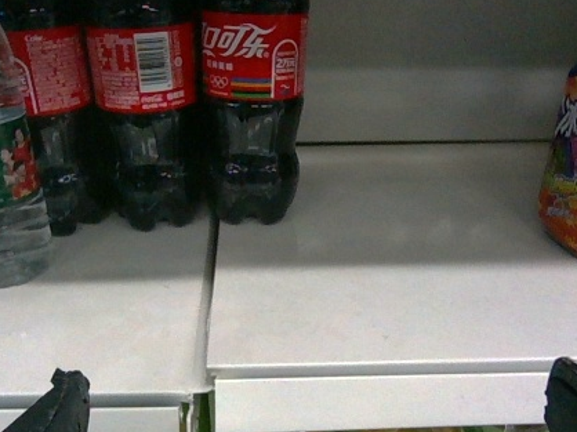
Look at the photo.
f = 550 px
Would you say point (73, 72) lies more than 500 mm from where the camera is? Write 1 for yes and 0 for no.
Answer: 0
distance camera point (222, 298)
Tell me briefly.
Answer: Around 348 mm.
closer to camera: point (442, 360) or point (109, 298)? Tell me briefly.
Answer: Point (442, 360) sits closer.
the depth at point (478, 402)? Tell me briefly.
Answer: It's about 302 mm away.
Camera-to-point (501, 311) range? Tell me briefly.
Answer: Depth: 346 mm.
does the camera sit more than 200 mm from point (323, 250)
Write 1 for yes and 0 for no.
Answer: 1
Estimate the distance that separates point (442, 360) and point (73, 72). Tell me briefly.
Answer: Just about 313 mm.
